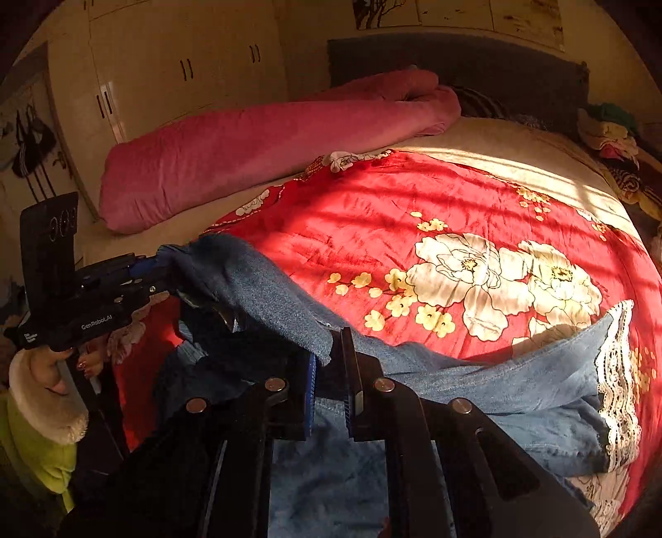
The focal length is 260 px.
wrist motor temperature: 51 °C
Question: the bedspread seen at column 414, row 199 or the spot at pixel column 277, row 125 nearer to camera
Return JSON.
Answer: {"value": "bedspread seen at column 414, row 199"}

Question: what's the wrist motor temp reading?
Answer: 51 °C

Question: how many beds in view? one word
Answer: One

Question: Which one's nearer, the spot at pixel column 459, row 79 or the spot at pixel column 123, row 277? Return JSON.
Answer: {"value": "spot at pixel column 123, row 277"}

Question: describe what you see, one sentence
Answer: A sunlit bedroom with a red floral cover and a pink rolled-up bundle on the bed, and black grippers over a blue denim garment with lacy trim.

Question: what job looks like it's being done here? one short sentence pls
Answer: Someone is using handheld grippers to handle a blue denim garment, probably to fold it.

Question: Which is nearer to us in this shot, the spot at pixel column 235, row 157 or the spot at pixel column 492, row 315? Return JSON.
Answer: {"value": "spot at pixel column 492, row 315"}

Question: Camera distance of the spot at pixel column 350, row 131 in cm? Return JSON.
Answer: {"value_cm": 60.0}

